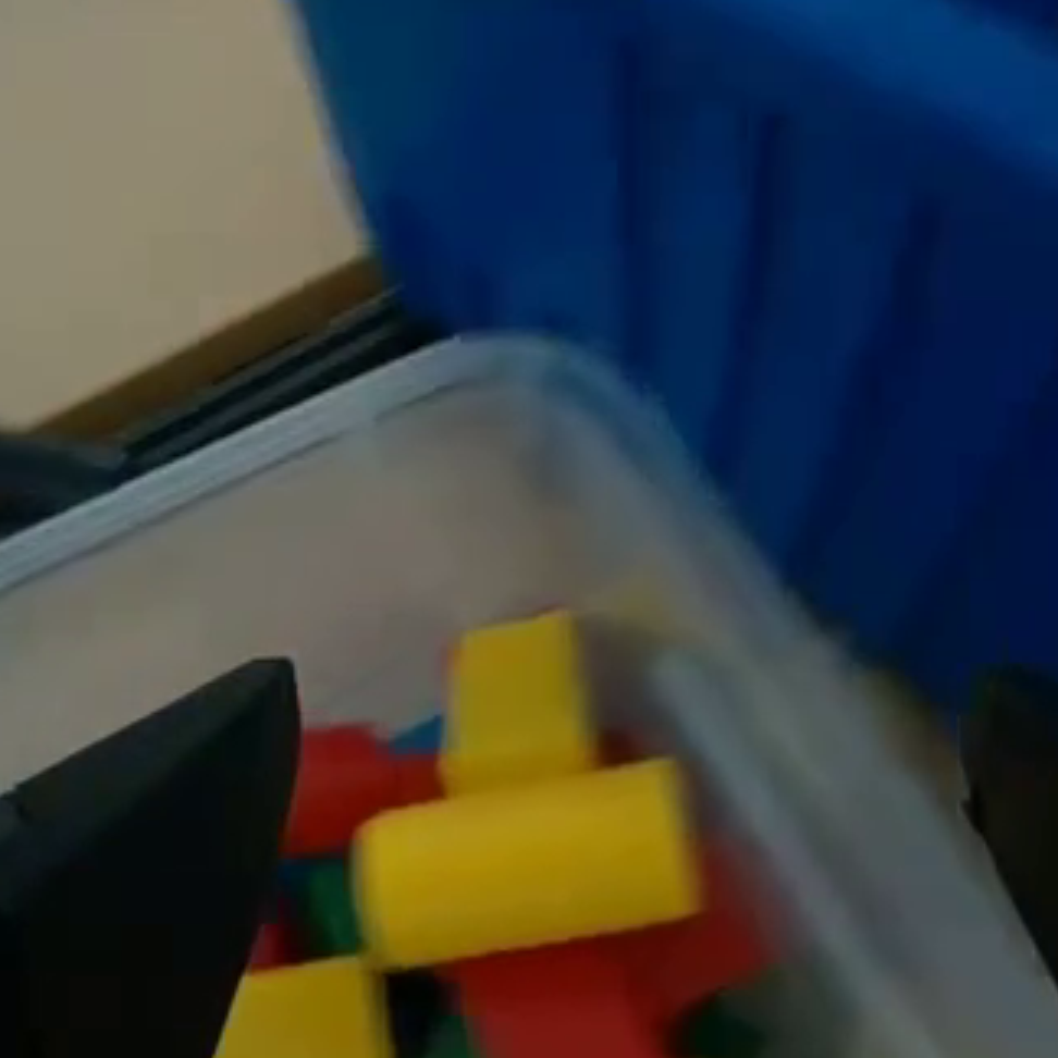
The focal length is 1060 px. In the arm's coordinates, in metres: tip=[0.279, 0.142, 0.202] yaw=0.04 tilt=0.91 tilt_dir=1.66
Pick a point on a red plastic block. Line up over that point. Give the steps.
Red plastic block: at (563, 1040)
Spot straight below the gripper: (637, 925)
Gap right in the image ≈ -0.015 m
Gap up in the image ≈ -0.018 m
Image right, in the arm's axes = (cos(yaw), sin(yaw)) = (cos(0.04), sin(0.04)) = (0.999, 0.040)
Image up, in the arm's axes = (-sin(yaw), cos(yaw)) = (-0.040, 0.999)
Move = gap right · image right + gap up · image up = -0.015 · (0.999, 0.040) + (-0.018) · (-0.040, 0.999) = (-0.014, -0.019) m
New position = tip + move = (0.279, 0.142) + (-0.014, -0.019) = (0.265, 0.123) m
Length of the move = √((-0.014)² + (-0.019)²) = 0.024 m
Lined up before the move (within 0.02 m)? 0.024 ≥ 0.02, so no
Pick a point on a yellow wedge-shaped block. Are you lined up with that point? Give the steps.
Yellow wedge-shaped block: at (520, 736)
Spot straight below the gripper: (637, 925)
Gap right in the image ≈ -0.023 m
Gap up in the image ≈ 0.038 m
Image right, in the arm's axes = (cos(yaw), sin(yaw)) = (cos(0.04), sin(0.04)) = (0.999, 0.040)
Image up, in the arm's axes = (-sin(yaw), cos(yaw)) = (-0.040, 0.999)
Move = gap right · image right + gap up · image up = -0.023 · (0.999, 0.040) + 0.038 · (-0.040, 0.999) = (-0.024, 0.037) m
New position = tip + move = (0.279, 0.142) + (-0.024, 0.037) = (0.255, 0.179) m
Length of the move = √((-0.024)² + 0.037²) = 0.044 m
Lined up (within 0.02 m)? 0.044 ≥ 0.02, so no
